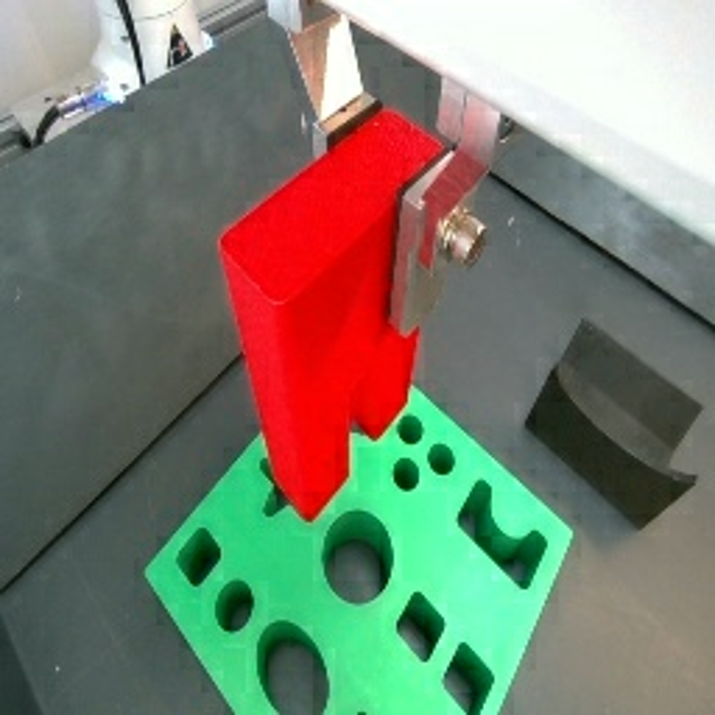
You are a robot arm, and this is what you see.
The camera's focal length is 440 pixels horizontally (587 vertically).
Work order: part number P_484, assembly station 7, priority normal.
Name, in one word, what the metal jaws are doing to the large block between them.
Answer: Gripping
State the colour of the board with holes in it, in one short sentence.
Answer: The board is green.
Estimate depth: point (467, 54). I need it in cm.
Answer: 8cm
Less than 70cm from the camera: is that where point (657, 627) is? (yes/no)
Answer: yes
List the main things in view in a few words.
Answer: Gripper jaws, held block, board with holes, dark curved block, part of a white robot
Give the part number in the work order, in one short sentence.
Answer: The part number is P_484.
What's the range from the camera to the green board seen at (191, 573) in cm?
Answer: 34cm
Checking: how far is point (526, 431) from my camera right now in cm?
Answer: 43cm
